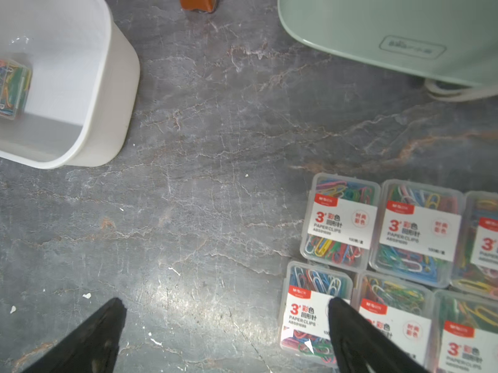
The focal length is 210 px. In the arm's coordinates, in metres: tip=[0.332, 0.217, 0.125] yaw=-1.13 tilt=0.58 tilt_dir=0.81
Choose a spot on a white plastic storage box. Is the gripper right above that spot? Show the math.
White plastic storage box: pixel (63, 36)
Going straight down, the gripper lands at: (254, 250)
Offset right in the image ≈ -0.242 m
Offset up in the image ≈ 0.239 m
Image right, in the arm's axes = (cos(yaw), sin(yaw)) = (cos(-1.13), sin(-1.13)) = (0.427, -0.904)
Image up, in the arm's axes = (-sin(yaw), cos(yaw)) = (0.904, 0.427)
Move = offset right × image right + offset up × image up = -0.242 × (0.427, -0.904) + 0.239 × (0.904, 0.427) = (0.113, 0.321) m
Target = tip + move = (0.332, 0.217) + (0.113, 0.321) = (0.445, 0.538) m
Distance to move = √(0.113² + 0.321²) = 0.340 m
Lined up (within 0.02 m)? 0.340 ≥ 0.02, so no
